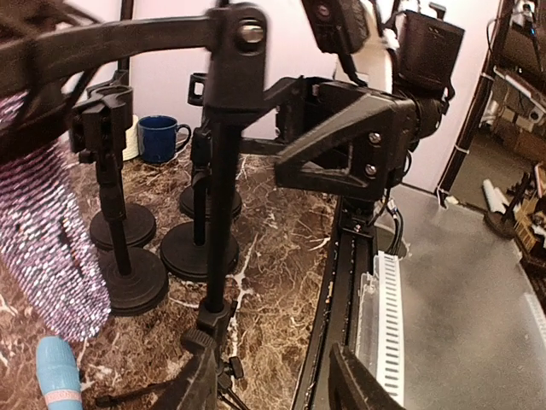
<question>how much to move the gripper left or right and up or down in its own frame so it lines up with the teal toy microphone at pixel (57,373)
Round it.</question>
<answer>left: 19 centimeters, then down: 13 centimeters</answer>
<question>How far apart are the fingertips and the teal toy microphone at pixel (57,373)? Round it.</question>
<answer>24 centimeters</answer>
